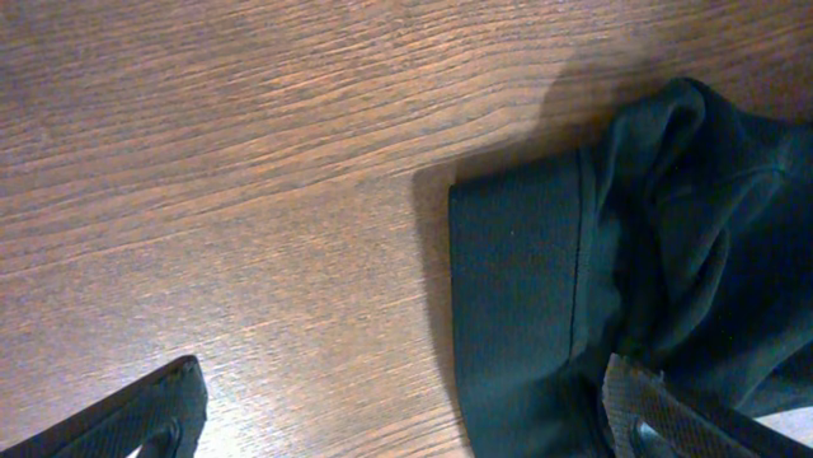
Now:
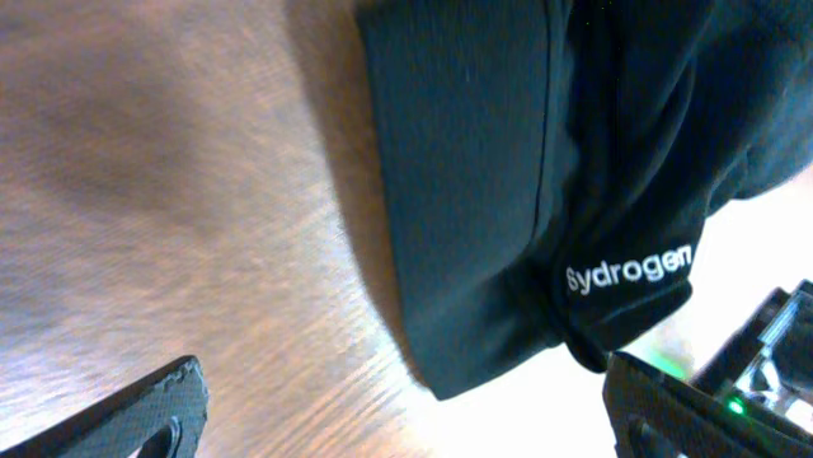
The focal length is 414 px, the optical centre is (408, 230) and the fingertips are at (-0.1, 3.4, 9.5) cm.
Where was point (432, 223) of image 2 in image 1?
[482, 321]
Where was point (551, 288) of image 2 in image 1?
[597, 407]
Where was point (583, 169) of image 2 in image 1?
[626, 315]
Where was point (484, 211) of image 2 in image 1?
[521, 323]
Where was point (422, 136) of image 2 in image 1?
[478, 264]
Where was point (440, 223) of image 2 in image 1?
[487, 323]
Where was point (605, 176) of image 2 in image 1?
[644, 322]
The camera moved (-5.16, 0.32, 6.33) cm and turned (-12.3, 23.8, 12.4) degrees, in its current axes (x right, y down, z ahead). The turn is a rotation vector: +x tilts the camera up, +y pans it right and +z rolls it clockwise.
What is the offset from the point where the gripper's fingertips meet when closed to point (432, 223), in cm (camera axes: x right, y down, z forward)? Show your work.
Match in image 1: (482, 321)
Lens distortion: small
With the camera's turn undone = (482, 321) rotated by (12.3, -23.8, -12.4) degrees = (316, 232)
Parallax in x = 316 − 432 = -116 px
Pixels from centre = 316 − 408 = -92 px
Depth = (focal length × move right − pixels from centre × move ahead) / parallax = (414 × (-5.16) − (-92) × 6.33) / (-116) = (-2136.24 − (-582.36)) / (-116) = -1553.88 / (-116) = 13.4 cm
Right of the camera = (x − centre x) × depth / focal length = (432 − 408) × 13.4 / 414 = 0.8 cm
Down from the camera = (y − centre y) × depth / focal length = (223 − 230) × 13.4 / 414 = -0.2 cm
Offset = (right, down, depth) − fingertips = (0.8, -0.2, 13.4) − (-0.1, 3.4, 9.5) = (0.9, -3.6, 3.9) cm
Would the fingertips close on that exact spot? no
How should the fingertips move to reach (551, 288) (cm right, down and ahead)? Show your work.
Match in image 1: (597, 407)
Lens distortion: small
With the camera's turn undone = (597, 407) rotated by (12.3, -23.8, -12.4) degrees = (428, 277)
Parallax in x = 428 − 551 = -123 px
Pixels from centre = 428 − 408 = 20 px
Depth = (focal length × move right − pixels from centre × move ahead) / parallax = (414 × (-5.16) − 20 × 6.33) / (-123) = (-2136.24 − 126.6) / (-123) = -2262.84 / (-123) = 18.4 cm
Right of the camera = (x − centre x) × depth / focal length = (551 − 408) × 18.4 / 414 = 6.4 cm
Down from the camera = (y − centre y) × depth / focal length = (288 − 230) × 18.4 / 414 = 2.6 cm
Offset = (right, down, depth) − fingertips = (6.4, 2.6, 18.4) − (-0.1, 3.4, 9.5) = (6.5, -0.8, 8.9) cm
Would the fingertips close on that exact spot? no
